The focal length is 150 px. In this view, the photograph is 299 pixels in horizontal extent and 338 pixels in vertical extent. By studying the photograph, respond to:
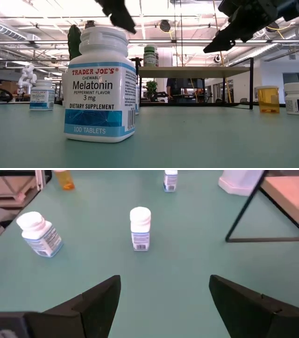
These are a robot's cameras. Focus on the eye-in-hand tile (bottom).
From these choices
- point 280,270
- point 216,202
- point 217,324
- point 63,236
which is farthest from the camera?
point 216,202

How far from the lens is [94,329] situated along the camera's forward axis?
0.068 meters

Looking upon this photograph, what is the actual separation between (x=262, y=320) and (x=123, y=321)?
21.0 centimetres

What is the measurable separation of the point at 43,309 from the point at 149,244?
22.0 centimetres

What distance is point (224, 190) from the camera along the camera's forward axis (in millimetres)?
486

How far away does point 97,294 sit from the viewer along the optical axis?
74 millimetres

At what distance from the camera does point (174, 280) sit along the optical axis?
0.925 feet

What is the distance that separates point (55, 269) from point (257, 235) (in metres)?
0.455

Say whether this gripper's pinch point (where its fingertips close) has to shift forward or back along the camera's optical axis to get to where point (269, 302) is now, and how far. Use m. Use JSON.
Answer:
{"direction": "back", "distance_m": 0.045}

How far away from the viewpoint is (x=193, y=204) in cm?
43.7

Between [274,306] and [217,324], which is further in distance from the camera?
[217,324]

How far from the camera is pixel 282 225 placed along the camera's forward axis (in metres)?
0.383

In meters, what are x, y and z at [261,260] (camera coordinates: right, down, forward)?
(0.233, 0.013, 0.313)

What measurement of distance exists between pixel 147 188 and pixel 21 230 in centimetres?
36.4

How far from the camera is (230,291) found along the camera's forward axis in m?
0.082

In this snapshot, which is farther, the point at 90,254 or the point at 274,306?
the point at 90,254

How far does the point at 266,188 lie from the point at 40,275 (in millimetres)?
417

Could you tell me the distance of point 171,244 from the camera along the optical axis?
339mm

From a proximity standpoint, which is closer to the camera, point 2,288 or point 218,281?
point 218,281

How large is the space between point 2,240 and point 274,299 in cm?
47.8

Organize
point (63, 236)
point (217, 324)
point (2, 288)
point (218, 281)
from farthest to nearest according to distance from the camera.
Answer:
1. point (63, 236)
2. point (2, 288)
3. point (217, 324)
4. point (218, 281)

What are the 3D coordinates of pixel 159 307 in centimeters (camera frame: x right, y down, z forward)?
(1.6, 8.7, 25.0)

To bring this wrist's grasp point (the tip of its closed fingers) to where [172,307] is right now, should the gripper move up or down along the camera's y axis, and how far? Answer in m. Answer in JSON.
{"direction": "down", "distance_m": 0.069}

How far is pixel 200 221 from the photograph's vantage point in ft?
1.284

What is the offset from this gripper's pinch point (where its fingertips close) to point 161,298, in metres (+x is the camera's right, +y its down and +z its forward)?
(0.009, 0.058, 0.150)

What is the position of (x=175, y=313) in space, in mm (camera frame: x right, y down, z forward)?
(41, 96, 244)

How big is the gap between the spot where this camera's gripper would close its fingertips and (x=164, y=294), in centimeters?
16.5
